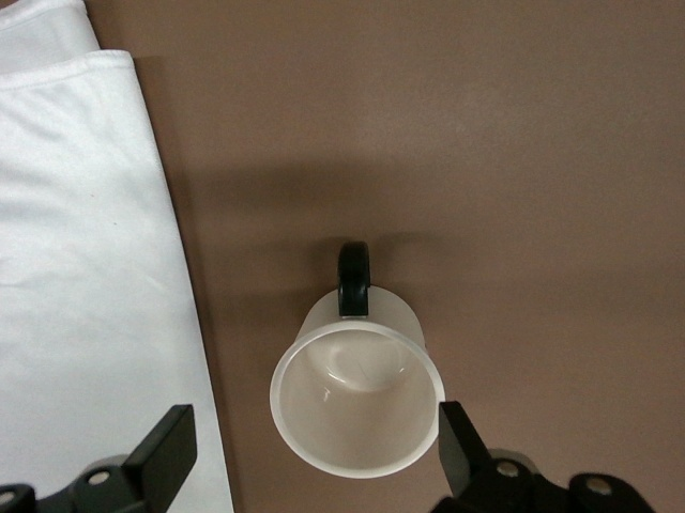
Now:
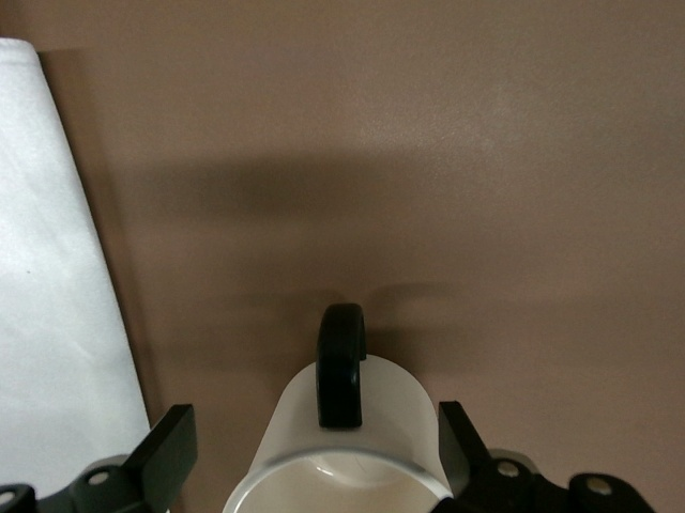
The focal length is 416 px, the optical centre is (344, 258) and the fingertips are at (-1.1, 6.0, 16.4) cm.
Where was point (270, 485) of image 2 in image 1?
[299, 371]
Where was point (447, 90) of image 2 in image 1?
[431, 87]
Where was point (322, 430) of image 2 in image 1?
[340, 318]
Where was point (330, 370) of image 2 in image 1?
[346, 282]
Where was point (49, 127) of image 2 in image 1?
[141, 114]
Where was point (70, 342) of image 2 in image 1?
[146, 277]
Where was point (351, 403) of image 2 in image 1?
[361, 300]
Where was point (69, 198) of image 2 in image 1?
[152, 165]
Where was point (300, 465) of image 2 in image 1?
[318, 372]
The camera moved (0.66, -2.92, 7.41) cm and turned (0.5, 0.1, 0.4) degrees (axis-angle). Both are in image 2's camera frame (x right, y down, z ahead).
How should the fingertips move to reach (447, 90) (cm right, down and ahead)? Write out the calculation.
In image 1: (431, 87)
Lens distortion: small
Corrected for the turn = (431, 87) rotated by (-0.5, -0.1, -0.4) degrees = (429, 91)
Disparity in x = 429 - 447 = -18 px
Pixels from centre = 429 - 344 = 85 px
Depth = (focal length * move right - pixels from centre * move ahead) / disparity = (416 * 0.66 - 85 * 7.41) / (-18) = (274.56 - 629.85) / (-18) = -355.29 / (-18) = 19.7 cm
Right of the camera = (x - centre x) * depth / focal length = (447 - 344) * 19.7 / 416 = 4.9 cm
Down from the camera = (y - centre y) * depth / focal length = (90 - 258) * 19.7 / 416 = -8.0 cm
From the fingertips = (right, down, depth) - fingertips = (4.9, -8.0, 19.7) - (-1.1, 6.0, 16.4) = (6.0, -14.0, 3.3) cm
Between the fingers? no
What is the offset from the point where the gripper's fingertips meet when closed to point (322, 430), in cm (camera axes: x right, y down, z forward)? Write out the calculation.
In image 1: (340, 318)
Lens distortion: small
Corrected for the turn = (340, 318) rotated by (-0.5, -0.1, -0.4) degrees = (340, 322)
Disparity in y = 322 - 430 = -108 px
Pixels from centre = 322 - 258 = 64 px
Depth = (focal length * move down - pixels from centre * move ahead) / disparity = (416 * (-2.92) - 64 * 7.41) / (-108) = (-1214.72 - 474.24) / (-108) = -1688.96 / (-108) = 15.6 cm
Right of the camera = (x - centre x) * depth / focal length = (322 - 344) * 15.6 / 416 = -0.8 cm
Down from the camera = (y - centre y) * depth / focal length = (430 - 258) * 15.6 / 416 = 6.4 cm
From the fingertips = (right, down, depth) - fingertips = (-0.8, 6.4, 15.6) - (-1.1, 6.0, 16.4) = (0.3, 0.4, -0.8) cm
Between the fingers? yes
